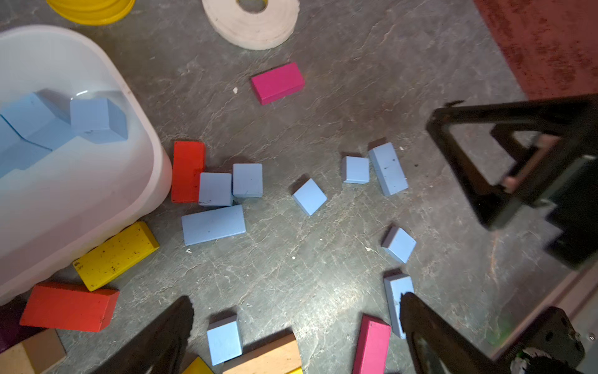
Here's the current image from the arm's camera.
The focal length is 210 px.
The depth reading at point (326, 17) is 30.1 centimetres.
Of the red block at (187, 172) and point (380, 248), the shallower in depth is the red block at (187, 172).
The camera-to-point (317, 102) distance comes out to 27.8 centimetres.
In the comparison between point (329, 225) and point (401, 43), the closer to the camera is point (329, 225).
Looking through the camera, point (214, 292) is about 22.0 centimetres away.
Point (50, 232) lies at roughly 19.7 centimetres from the camera.
